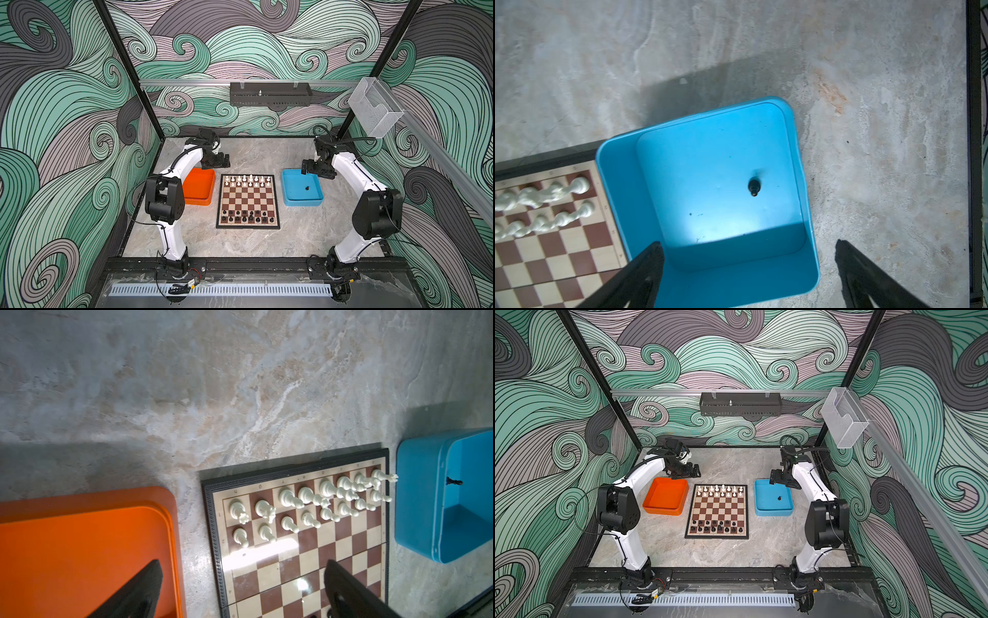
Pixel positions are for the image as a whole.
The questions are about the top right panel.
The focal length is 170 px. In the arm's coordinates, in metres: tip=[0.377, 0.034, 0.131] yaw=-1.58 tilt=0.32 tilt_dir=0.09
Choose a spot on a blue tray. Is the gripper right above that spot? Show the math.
Blue tray: pixel (708, 159)
Going straight down, the gripper lands at: (749, 180)
Gap right in the picture ≈ -0.050 m
Gap up in the picture ≈ 0.024 m
Picture right, in the arm's axes = (cos(yaw), sin(yaw)) = (cos(-1.58), sin(-1.58)) = (-0.009, -1.000)
Picture up, in the arm's axes = (-sin(yaw), cos(yaw)) = (1.000, -0.009)
Move = gap right · picture right + gap up · picture up = -0.050 · (-0.009, -1.000) + 0.024 · (1.000, -0.009) = (0.024, 0.050) m
New position = tip + move = (0.377, 0.034) + (0.024, 0.050) = (0.401, 0.084) m
Distance to move = √(0.024² + 0.050²) = 0.055 m
Lined up (within 0.02 m)? 0.055 ≥ 0.02, so no
